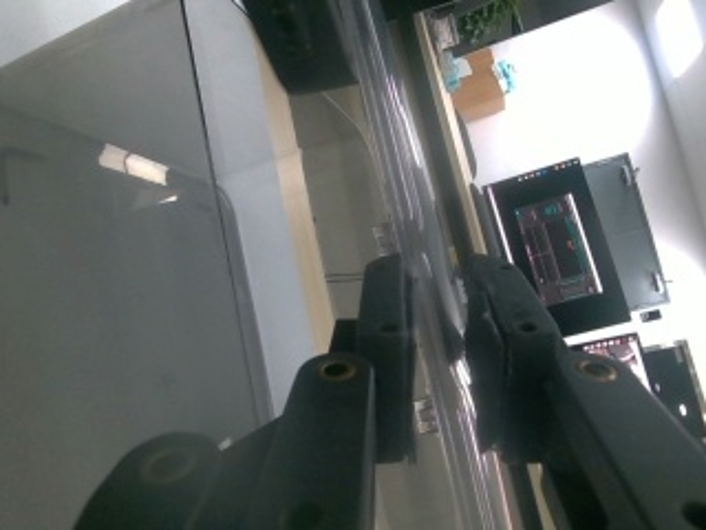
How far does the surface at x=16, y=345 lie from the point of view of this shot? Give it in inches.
About 6.7 inches

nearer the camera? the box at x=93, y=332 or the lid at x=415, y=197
The lid

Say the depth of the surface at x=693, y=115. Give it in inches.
About 137.2 inches

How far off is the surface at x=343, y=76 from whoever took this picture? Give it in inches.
About 5.3 inches

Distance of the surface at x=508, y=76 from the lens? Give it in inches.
About 170.3 inches

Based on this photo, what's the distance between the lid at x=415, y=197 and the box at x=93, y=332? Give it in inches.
About 6.3 inches

